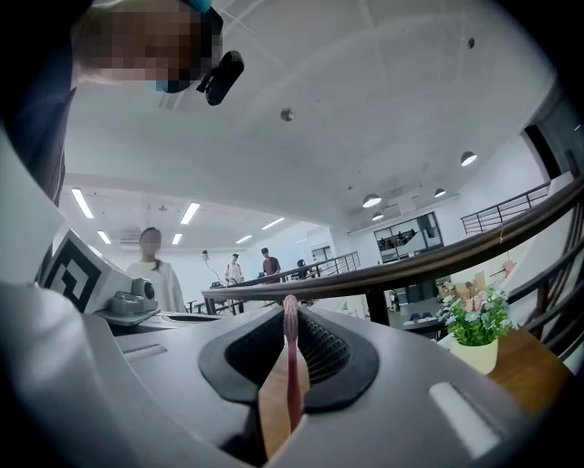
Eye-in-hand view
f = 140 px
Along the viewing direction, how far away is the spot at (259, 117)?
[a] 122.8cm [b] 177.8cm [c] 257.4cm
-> b
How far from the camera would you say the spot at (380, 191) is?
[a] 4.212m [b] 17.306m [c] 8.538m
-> a
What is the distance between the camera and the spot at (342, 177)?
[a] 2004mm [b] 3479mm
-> b
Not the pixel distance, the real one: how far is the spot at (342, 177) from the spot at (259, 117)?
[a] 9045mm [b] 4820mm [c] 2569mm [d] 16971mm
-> c
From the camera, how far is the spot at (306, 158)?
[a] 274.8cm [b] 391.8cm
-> a
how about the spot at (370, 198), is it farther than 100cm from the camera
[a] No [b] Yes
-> b
